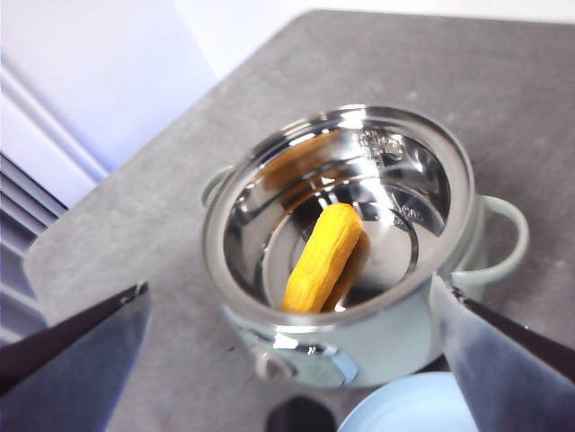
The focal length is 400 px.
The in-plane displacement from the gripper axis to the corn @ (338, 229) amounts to 42 mm right and 77 mm down.
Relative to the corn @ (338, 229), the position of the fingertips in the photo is lower.
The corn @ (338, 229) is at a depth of 379 mm.
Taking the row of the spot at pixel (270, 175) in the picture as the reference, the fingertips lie below it.
